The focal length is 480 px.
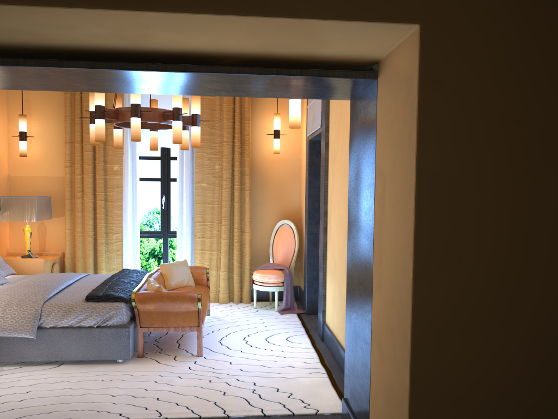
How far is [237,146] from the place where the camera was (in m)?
6.41

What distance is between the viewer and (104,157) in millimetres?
6332

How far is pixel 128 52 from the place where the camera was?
236cm

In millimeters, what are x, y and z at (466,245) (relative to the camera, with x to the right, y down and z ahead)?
(774, 105, 1991)

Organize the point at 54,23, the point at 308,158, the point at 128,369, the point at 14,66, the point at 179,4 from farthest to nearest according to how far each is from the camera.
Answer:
the point at 308,158 > the point at 128,369 > the point at 14,66 > the point at 54,23 > the point at 179,4

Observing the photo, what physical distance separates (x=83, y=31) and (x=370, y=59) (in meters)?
1.35

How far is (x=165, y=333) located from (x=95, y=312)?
1119mm

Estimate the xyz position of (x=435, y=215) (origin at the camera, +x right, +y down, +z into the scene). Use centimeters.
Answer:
(64, -2, 197)

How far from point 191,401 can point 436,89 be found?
2711 mm

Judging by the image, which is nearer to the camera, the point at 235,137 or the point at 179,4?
the point at 179,4

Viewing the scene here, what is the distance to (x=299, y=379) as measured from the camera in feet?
12.9

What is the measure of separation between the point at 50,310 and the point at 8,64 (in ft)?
8.17

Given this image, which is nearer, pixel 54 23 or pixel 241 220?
pixel 54 23

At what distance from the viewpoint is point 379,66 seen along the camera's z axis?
96.3 inches

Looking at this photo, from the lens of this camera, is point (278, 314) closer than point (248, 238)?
Yes

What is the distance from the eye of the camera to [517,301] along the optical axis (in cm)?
203

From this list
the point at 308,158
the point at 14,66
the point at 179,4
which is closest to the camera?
the point at 179,4

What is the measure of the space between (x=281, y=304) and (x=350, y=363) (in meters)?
3.53

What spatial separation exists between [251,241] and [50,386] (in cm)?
345

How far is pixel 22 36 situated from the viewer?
214 centimetres

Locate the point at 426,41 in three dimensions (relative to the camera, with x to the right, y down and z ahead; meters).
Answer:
(0.59, -0.71, 1.92)

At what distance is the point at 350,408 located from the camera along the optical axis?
3.00m

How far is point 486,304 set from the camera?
2014 mm
